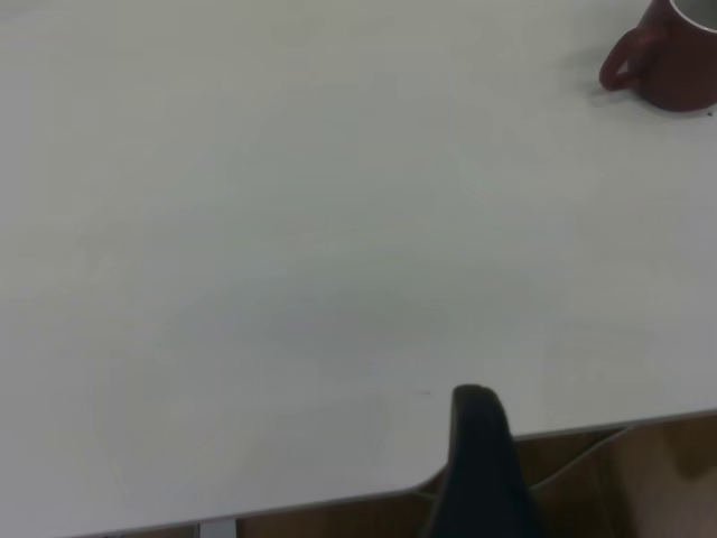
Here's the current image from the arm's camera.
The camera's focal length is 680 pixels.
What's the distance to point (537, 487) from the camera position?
About 1.220 m
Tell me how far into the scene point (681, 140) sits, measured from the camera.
About 0.568 m
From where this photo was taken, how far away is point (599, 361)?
About 0.487 m
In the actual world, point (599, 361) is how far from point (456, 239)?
About 0.137 m
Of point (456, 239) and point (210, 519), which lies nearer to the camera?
Point (210, 519)
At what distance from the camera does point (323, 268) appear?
About 0.519 m
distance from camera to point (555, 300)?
About 0.507 m
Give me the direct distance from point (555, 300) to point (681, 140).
About 0.187 m
